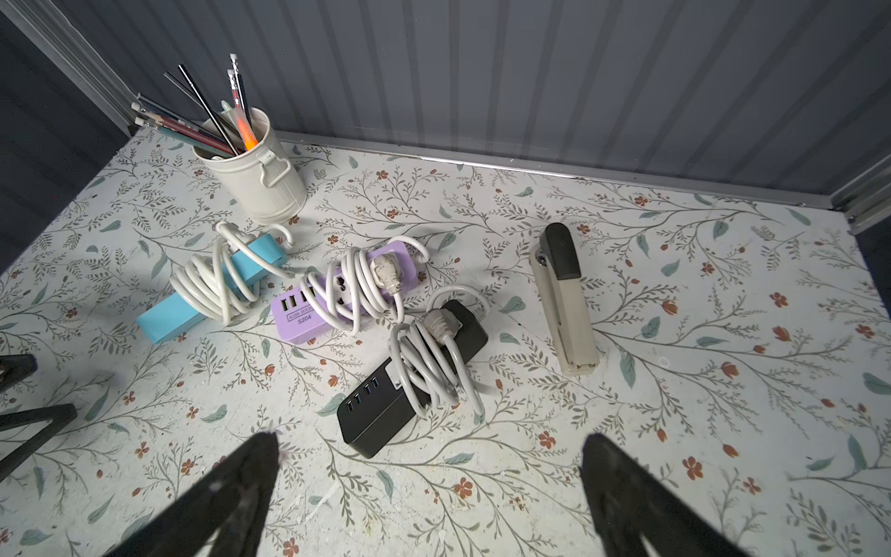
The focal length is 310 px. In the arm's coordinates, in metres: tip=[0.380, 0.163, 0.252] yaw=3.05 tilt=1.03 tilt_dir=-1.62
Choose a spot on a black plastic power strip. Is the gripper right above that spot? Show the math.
Black plastic power strip: pixel (376, 411)
Where the gripper would land: (450, 475)
Gap right in the image ~ -0.064 m
Gap up in the image ~ 0.044 m
Image right, in the arm's axes = (cos(yaw), sin(yaw)) = (cos(3.05), sin(3.05)) = (-0.996, 0.091)
Image up, in the arm's axes = (-sin(yaw), cos(yaw)) = (-0.091, -0.996)
Move = gap right * image right + gap up * image up = -0.064 * (-0.996, 0.091) + 0.044 * (-0.091, -0.996) = (0.060, -0.050) m
Goal = tip + move = (0.380, 0.163) + (0.060, -0.050) = (0.440, 0.113) m
Length of the move = sqrt(0.060**2 + (-0.050)**2) = 0.078 m
Lined up (within 0.02 m)? 0.078 >= 0.02, so no
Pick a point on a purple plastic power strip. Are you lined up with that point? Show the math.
Purple plastic power strip: pixel (301, 326)
Where the gripper would land: (450, 475)
Gap right in the image ~ -0.152 m
Gap up in the image ~ 0.124 m
Image right, in the arm's axes = (cos(yaw), sin(yaw)) = (cos(3.05), sin(3.05)) = (-0.996, 0.091)
Image up, in the arm's axes = (-sin(yaw), cos(yaw)) = (-0.091, -0.996)
Move = gap right * image right + gap up * image up = -0.152 * (-0.996, 0.091) + 0.124 * (-0.091, -0.996) = (0.140, -0.137) m
Goal = tip + move = (0.380, 0.163) + (0.140, -0.137) = (0.520, 0.026) m
Length of the move = sqrt(0.140**2 + (-0.137)**2) = 0.196 m
Lined up (within 0.02 m)? 0.196 >= 0.02, so no
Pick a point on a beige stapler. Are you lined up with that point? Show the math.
Beige stapler: pixel (552, 256)
Where the gripper would land: (450, 475)
Gap right in the image ~ 0.114 m
Gap up in the image ~ 0.186 m
Image right, in the arm's axes = (cos(yaw), sin(yaw)) = (cos(3.05), sin(3.05)) = (-0.996, 0.091)
Image up, in the arm's axes = (-sin(yaw), cos(yaw)) = (-0.091, -0.996)
Move = gap right * image right + gap up * image up = 0.114 * (-0.996, 0.091) + 0.186 * (-0.091, -0.996) = (-0.130, -0.175) m
Goal = tip + move = (0.380, 0.163) + (-0.130, -0.175) = (0.250, -0.012) m
Length of the move = sqrt((-0.130)**2 + (-0.175)**2) = 0.218 m
Lined up (within 0.02 m)? 0.218 >= 0.02, so no
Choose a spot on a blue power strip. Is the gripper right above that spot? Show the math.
Blue power strip: pixel (171, 318)
Where the gripper would land: (450, 475)
Gap right in the image ~ -0.294 m
Gap up in the image ~ 0.131 m
Image right, in the arm's axes = (cos(yaw), sin(yaw)) = (cos(3.05), sin(3.05)) = (-0.996, 0.091)
Image up, in the arm's axes = (-sin(yaw), cos(yaw)) = (-0.091, -0.996)
Move = gap right * image right + gap up * image up = -0.294 * (-0.996, 0.091) + 0.131 * (-0.091, -0.996) = (0.281, -0.157) m
Goal = tip + move = (0.380, 0.163) + (0.281, -0.157) = (0.661, 0.006) m
Length of the move = sqrt(0.281**2 + (-0.157)**2) = 0.322 m
Lined up (within 0.02 m)? 0.322 >= 0.02, so no
